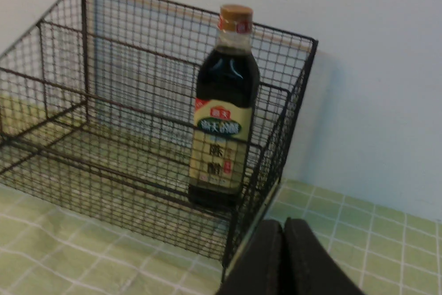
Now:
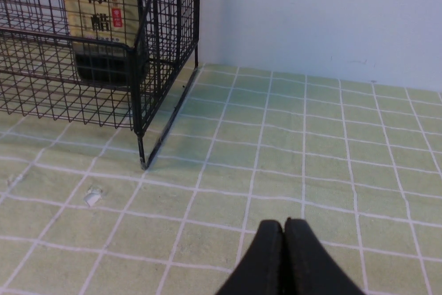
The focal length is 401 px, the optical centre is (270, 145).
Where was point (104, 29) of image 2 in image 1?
[216, 173]
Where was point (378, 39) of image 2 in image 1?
out of view
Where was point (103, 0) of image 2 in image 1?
[220, 155]
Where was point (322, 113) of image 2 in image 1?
[383, 252]
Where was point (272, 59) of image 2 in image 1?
[344, 185]
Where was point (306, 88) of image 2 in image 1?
[372, 220]
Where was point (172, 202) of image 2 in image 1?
out of view
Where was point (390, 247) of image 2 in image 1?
out of view
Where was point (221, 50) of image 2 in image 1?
[301, 170]
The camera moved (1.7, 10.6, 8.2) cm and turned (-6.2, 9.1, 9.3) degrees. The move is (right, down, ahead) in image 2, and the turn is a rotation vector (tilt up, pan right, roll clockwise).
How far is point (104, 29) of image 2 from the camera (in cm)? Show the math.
Match in image 1: (216, 173)
Lens distortion: small
Without the rotation = (216, 173) rotated by (6.2, -9.1, -9.3) degrees = (152, 144)
Parallax in y = 144 − 29 = 115 px
Pixels from centre = 144 − 145 = -1 px
Depth = (focal length × move down − pixels from centre × move ahead) ÷ parallax = (401 × 10.6 − (-1) × 8.2) ÷ 115 = (4250.6 − (-8.2)) ÷ 115 = 4258.8 ÷ 115 = 37.0 cm
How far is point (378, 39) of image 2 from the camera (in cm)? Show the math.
Match in image 1: out of view, so can't triangulate
Estimated depth ≈ 56.1 cm
